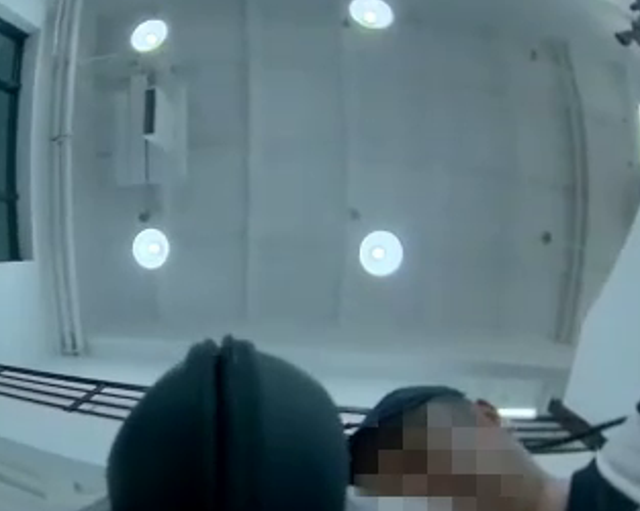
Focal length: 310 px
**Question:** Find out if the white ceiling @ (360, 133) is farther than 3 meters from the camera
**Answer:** yep

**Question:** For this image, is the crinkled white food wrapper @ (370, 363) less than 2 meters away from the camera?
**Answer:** not in view

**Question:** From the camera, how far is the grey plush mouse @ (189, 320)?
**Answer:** not in view

